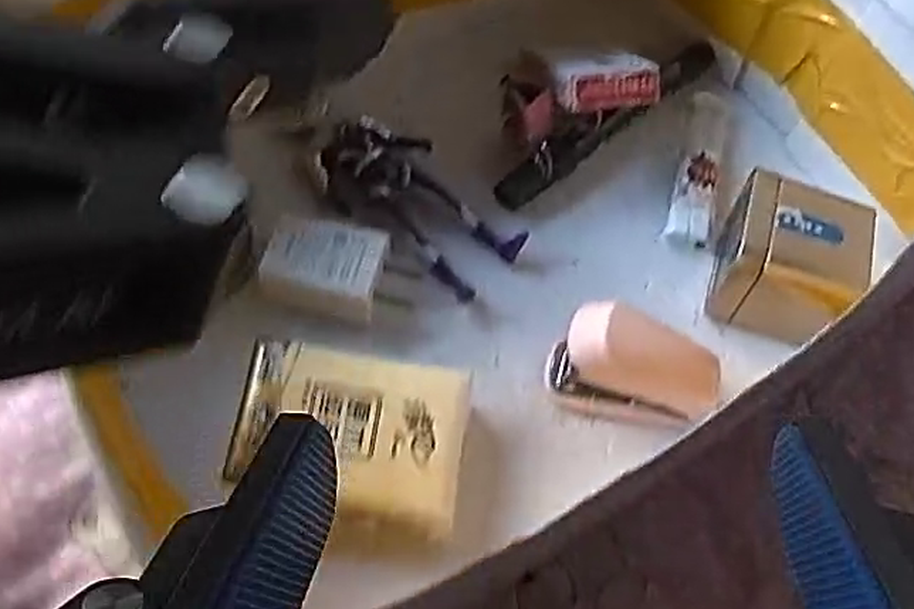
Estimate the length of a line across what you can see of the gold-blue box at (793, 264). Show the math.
Actual size ~ 6.0 cm
Edges: (770, 338), (817, 188)
Apparent size = sqrt((817 - 770)**2 + (338 - 188)**2) = 157 px
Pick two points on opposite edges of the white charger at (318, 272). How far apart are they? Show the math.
Actual size ~ 3.4 cm
Edges: (309, 313), (330, 220)
Apparent size = sqrt((330 - 309)**2 + (313 - 220)**2) = 95 px
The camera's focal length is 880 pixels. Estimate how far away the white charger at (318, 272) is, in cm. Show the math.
Depth = focal length * actual size / apparent size = 880 * 3.4 / 95 = 31.5 cm
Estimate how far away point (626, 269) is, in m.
0.345
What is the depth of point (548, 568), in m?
0.274
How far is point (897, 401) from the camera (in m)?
0.329
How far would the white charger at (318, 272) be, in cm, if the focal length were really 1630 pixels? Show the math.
Depth = focal length * actual size / apparent size = 1630 * 3.4 / 95 = 58.3 cm
